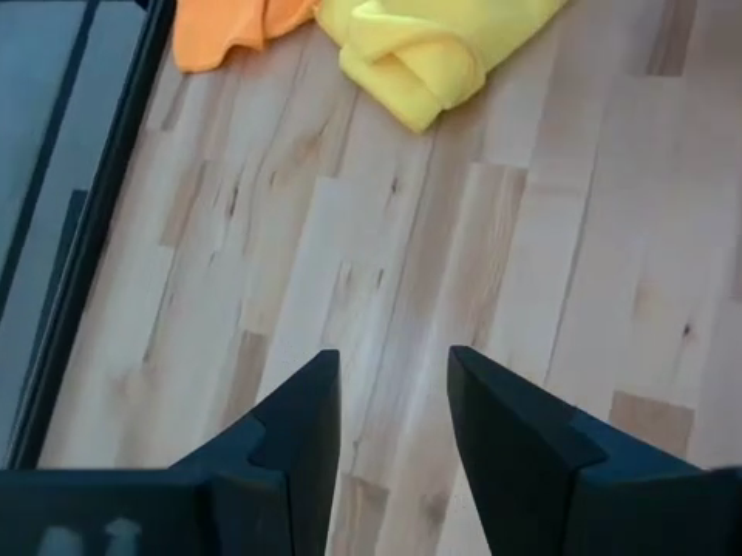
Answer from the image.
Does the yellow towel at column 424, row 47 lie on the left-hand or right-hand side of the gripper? right
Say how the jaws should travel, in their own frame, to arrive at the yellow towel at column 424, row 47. right: 0.051 m, up: 0.096 m, forward: 0.336 m
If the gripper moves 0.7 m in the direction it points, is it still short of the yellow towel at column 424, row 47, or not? no
